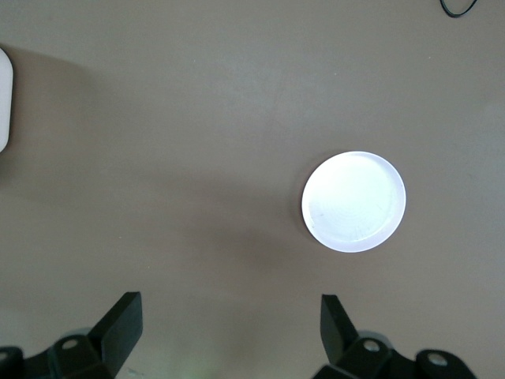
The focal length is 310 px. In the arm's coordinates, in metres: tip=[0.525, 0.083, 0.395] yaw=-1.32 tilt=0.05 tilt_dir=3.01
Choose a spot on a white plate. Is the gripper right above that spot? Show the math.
White plate: at (355, 197)
Where the gripper would land: (250, 187)
Offset right in the image ≈ 0.189 m
Offset up in the image ≈ -0.020 m
Image right, in the arm's axes = (cos(yaw), sin(yaw)) = (cos(-1.32), sin(-1.32)) = (0.248, -0.969)
Image up, in the arm's axes = (-sin(yaw), cos(yaw)) = (0.969, 0.248)
Move = offset right × image right + offset up × image up = 0.189 × (0.248, -0.969) + (-0.020) × (0.969, 0.248) = (0.027, -0.188) m
Goal = tip + move = (0.525, 0.083) + (0.027, -0.188) = (0.552, -0.105) m
Distance to move = √(0.027² + (-0.188)²) = 0.190 m
Lined up (within 0.02 m)? 0.190 ≥ 0.02, so no
